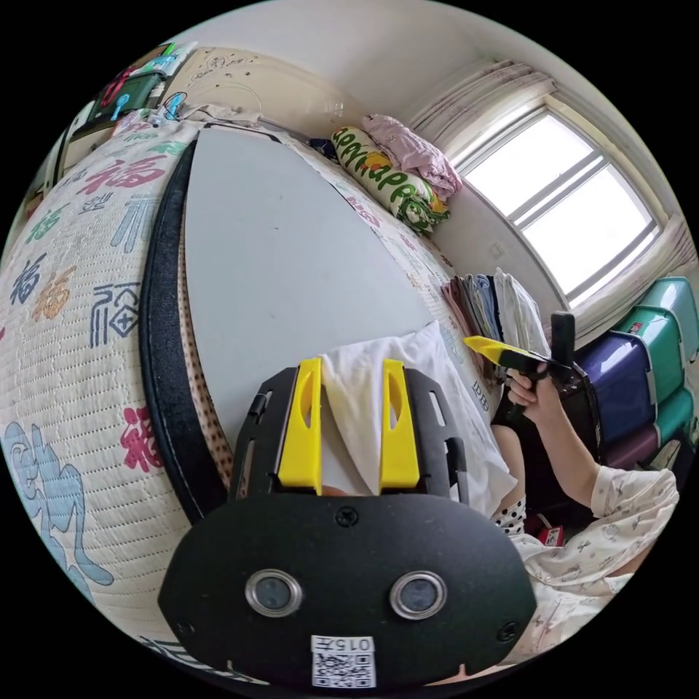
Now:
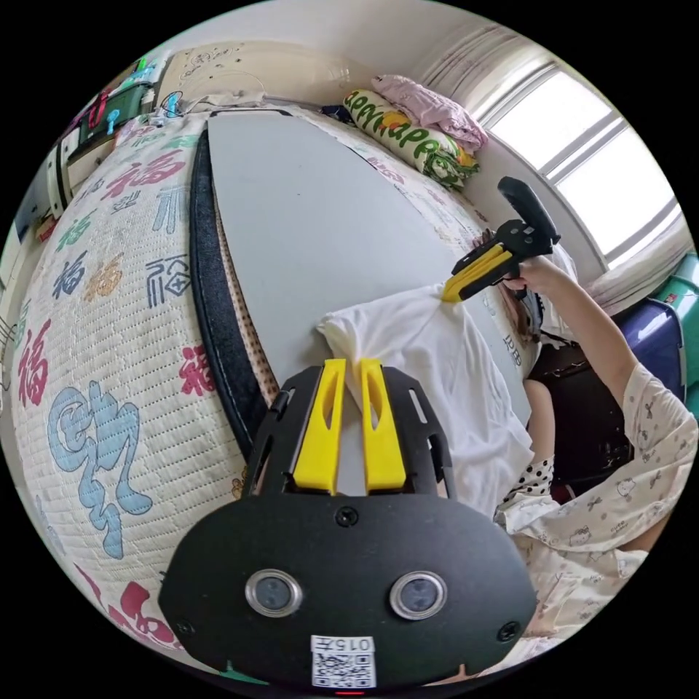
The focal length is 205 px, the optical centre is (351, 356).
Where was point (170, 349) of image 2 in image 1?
[110, 407]
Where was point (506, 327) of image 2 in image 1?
[473, 374]
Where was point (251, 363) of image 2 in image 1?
[205, 438]
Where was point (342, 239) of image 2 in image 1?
[316, 284]
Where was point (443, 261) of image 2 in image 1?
[414, 310]
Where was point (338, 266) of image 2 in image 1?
[311, 317]
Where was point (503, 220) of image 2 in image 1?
[467, 264]
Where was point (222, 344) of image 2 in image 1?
[169, 410]
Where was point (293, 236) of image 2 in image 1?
[263, 276]
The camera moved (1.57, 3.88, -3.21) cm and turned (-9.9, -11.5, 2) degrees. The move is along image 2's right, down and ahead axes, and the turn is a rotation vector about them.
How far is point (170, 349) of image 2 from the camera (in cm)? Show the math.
In image 1: (110, 407)
Lens distortion: too large to triangulate
Estimated depth ≈ 17.5 cm
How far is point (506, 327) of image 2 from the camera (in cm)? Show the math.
In image 1: (473, 374)
Lens distortion: too large to triangulate
Estimated depth ≈ 55.0 cm
